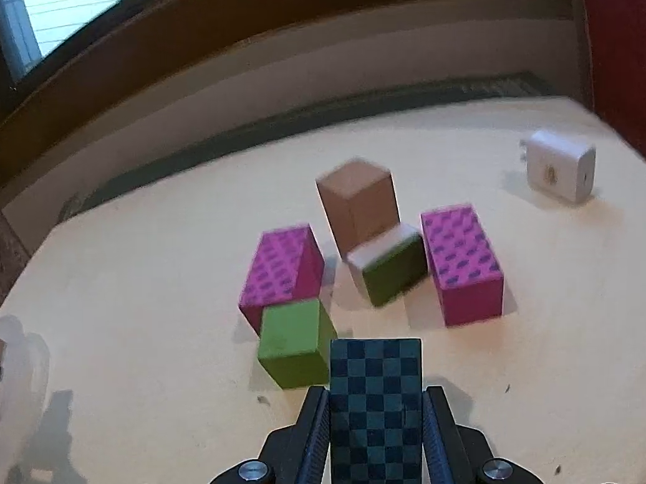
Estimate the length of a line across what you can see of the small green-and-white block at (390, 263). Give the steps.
Real span ≈ 3.4 cm
Endpoints: (376, 238), (406, 291)
Span in pixels = sqrt((406 - 376)^2 + (291 - 238)^2) = 61 px
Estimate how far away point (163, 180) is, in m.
0.419
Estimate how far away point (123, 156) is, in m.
0.493
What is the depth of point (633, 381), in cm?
14.4
